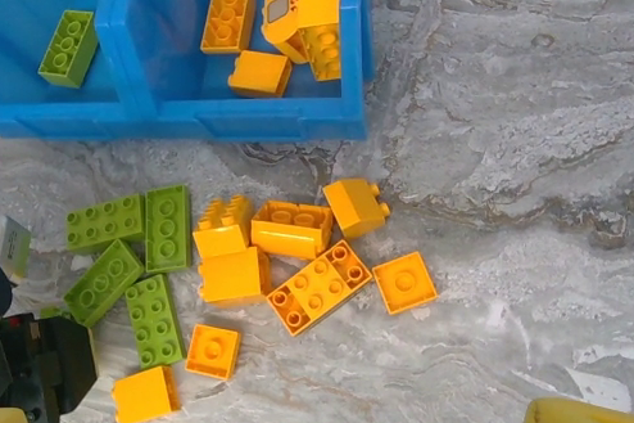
**Question:** Tell me how wide the green lego at x=68, y=45 is. Report lengths in centimeters.
**Answer:** About 3.9 centimetres.

**Question:** What's the end-to-end length of the green lego at x=68, y=45, in centimeters?
**Answer:** About 7.1 centimetres.

**Question:** In three-dimensional space, how far apart are the blue bin at x=231, y=121 and the green lego at x=68, y=45, in centimeters?
**Answer:** About 19.9 centimetres.

**Question:** If I'm looking through this camera, how far away is the green lego at x=68, y=45, in centimeters?
**Answer:** About 43.3 centimetres.

